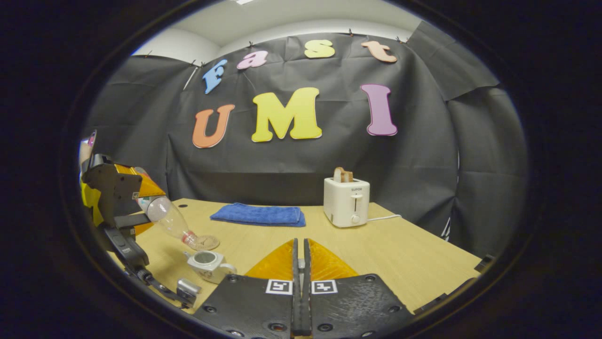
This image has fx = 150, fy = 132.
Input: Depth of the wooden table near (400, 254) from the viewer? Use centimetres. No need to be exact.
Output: about 24 centimetres
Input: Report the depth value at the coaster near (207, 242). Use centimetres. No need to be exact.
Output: about 30 centimetres
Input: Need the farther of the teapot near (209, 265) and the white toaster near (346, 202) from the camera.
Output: the white toaster
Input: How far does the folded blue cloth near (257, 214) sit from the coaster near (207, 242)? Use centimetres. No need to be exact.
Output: about 25 centimetres
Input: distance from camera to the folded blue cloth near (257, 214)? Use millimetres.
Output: about 532 millimetres
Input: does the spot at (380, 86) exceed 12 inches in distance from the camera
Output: yes
